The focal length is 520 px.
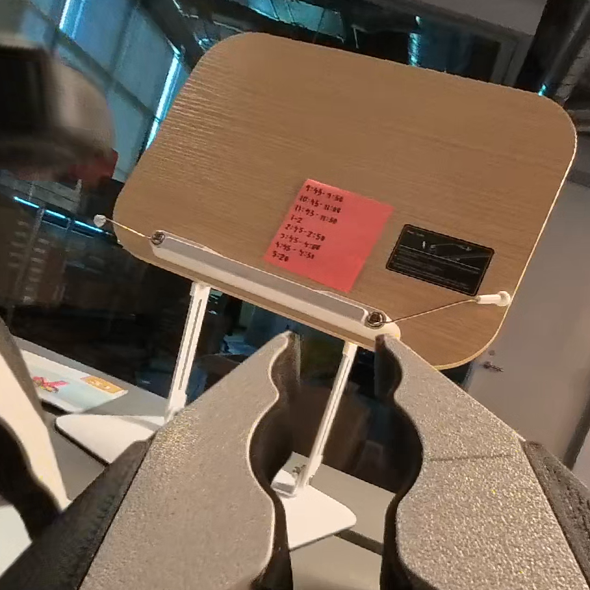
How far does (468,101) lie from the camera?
17.20 inches

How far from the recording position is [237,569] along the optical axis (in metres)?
0.067

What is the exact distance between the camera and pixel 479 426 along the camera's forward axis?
0.093 meters

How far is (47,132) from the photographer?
150 mm

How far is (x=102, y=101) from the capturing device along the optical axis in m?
0.175

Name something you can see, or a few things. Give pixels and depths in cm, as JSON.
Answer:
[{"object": "pink note", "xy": [326, 234], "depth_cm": 41.9}, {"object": "wooden book stand", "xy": [343, 193], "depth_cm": 43.1}, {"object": "black label", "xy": [438, 258], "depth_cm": 38.5}]

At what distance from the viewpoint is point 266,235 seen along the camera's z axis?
433 mm

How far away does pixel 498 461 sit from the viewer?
0.274ft
